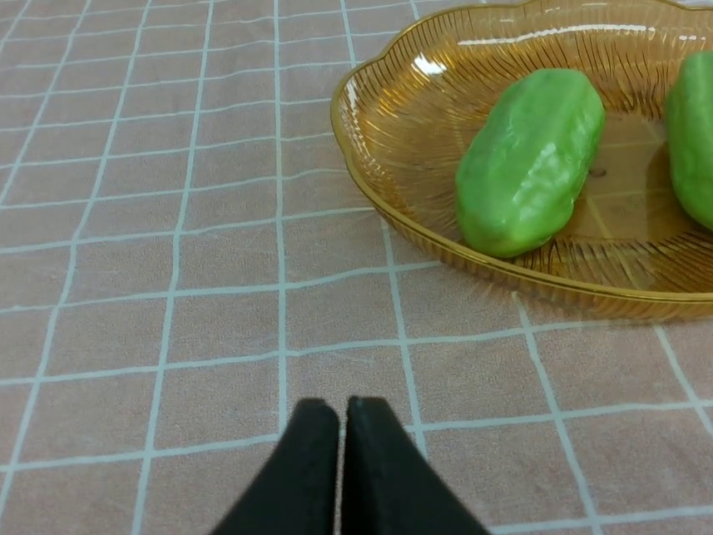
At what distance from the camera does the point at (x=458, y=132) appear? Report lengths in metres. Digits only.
0.389
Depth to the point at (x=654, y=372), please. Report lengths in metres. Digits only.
0.277
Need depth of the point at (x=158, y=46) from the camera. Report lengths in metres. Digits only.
0.503
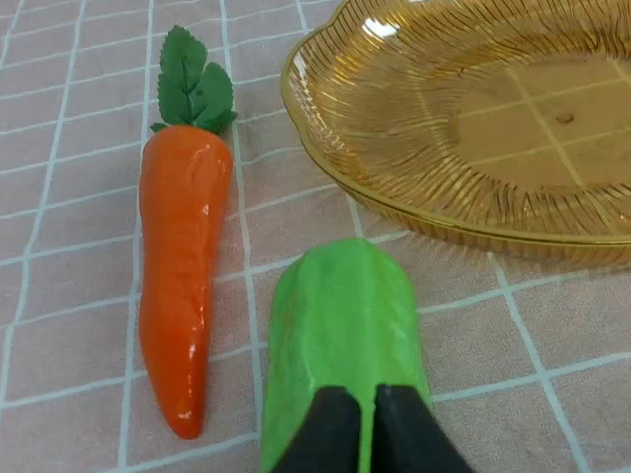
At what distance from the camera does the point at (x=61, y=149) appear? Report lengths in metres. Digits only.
0.418
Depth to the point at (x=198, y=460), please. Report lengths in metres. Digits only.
0.260
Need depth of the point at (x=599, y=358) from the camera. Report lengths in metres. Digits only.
0.260
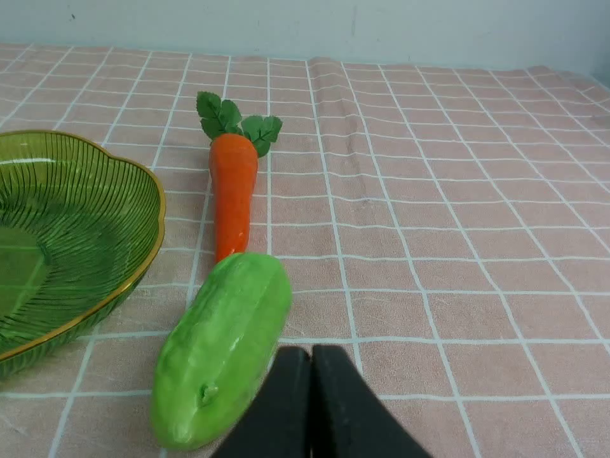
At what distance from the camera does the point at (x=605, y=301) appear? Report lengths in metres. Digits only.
0.368
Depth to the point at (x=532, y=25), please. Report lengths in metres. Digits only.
0.730
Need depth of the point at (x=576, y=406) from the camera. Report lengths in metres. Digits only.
0.293
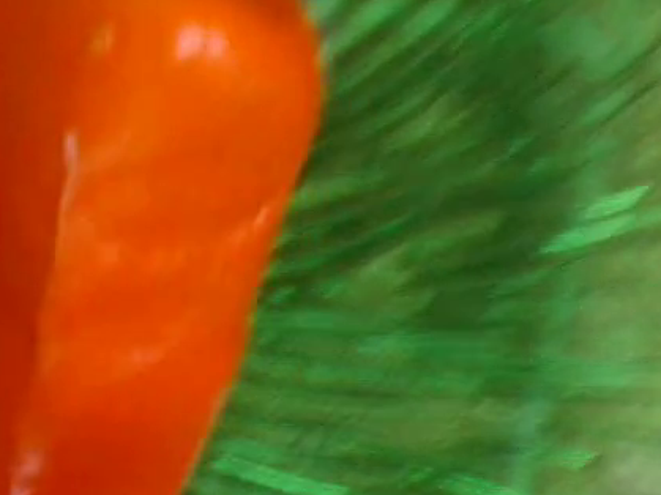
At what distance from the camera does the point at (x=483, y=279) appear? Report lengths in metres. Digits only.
0.172
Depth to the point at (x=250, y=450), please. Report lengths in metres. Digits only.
0.178
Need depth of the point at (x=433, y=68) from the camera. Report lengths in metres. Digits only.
0.165
